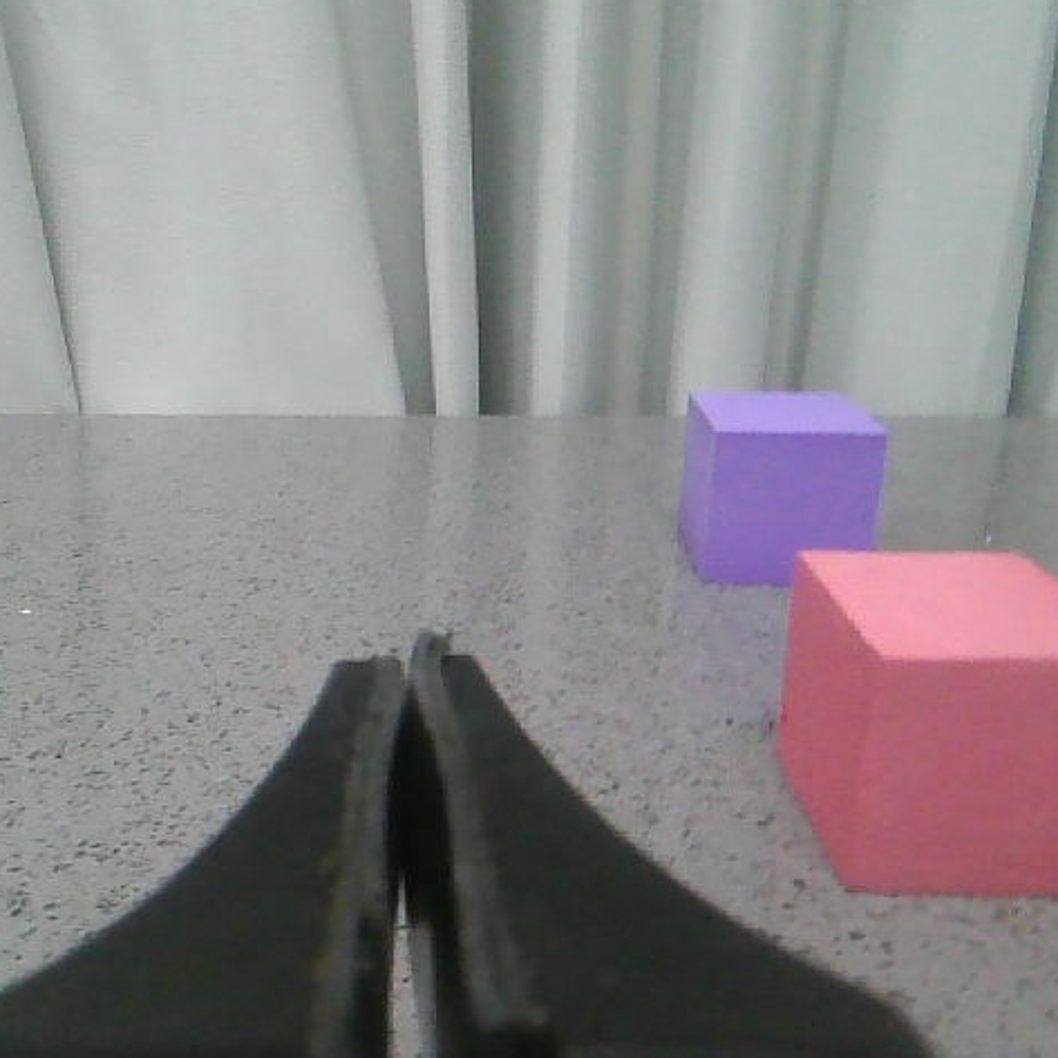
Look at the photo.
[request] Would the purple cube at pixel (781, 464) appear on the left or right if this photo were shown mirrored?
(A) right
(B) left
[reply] B
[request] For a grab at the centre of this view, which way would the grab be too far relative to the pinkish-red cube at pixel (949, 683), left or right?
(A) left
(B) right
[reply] A
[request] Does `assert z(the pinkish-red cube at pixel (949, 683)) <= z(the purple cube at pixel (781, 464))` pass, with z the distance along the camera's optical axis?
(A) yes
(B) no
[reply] A
